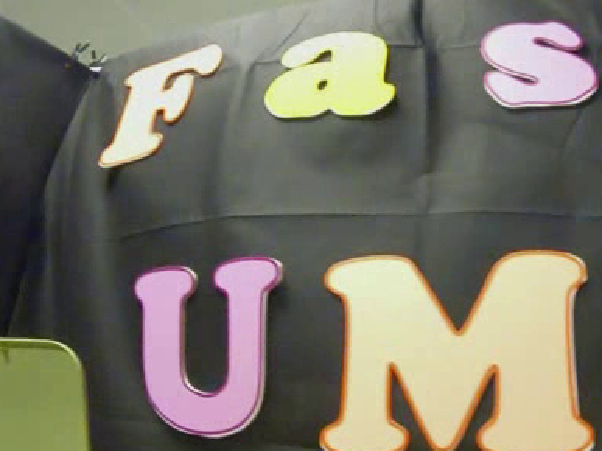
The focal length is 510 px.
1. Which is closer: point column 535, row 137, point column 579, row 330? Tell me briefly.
The closer one is point column 579, row 330.
